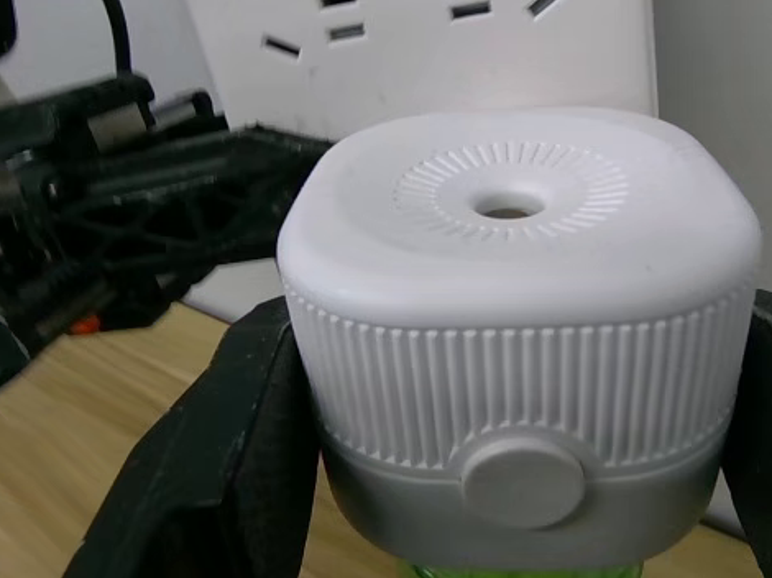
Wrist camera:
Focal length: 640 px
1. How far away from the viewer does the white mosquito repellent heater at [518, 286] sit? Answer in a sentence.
The white mosquito repellent heater at [518, 286] lies at roughly 6.2 centimetres from the camera.
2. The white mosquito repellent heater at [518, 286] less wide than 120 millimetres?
Yes
